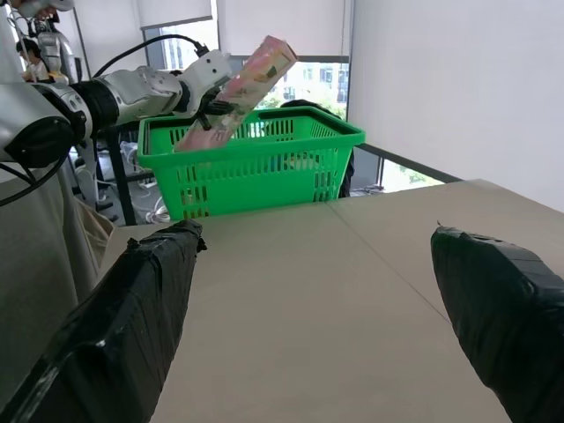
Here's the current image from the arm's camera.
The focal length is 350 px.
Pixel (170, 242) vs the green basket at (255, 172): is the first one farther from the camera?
No.
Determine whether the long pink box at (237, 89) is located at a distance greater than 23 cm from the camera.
Yes.
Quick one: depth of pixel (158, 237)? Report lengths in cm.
8 cm from the camera.
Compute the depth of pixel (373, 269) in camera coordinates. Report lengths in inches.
I'd estimate 17 in.
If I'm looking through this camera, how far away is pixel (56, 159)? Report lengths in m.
I'd say 0.36 m.
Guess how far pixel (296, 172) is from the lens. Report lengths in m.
That's 0.61 m.
